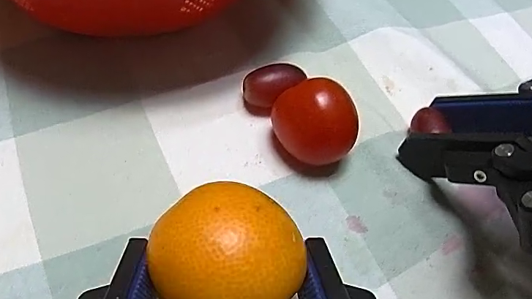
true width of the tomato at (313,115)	3.0cm.
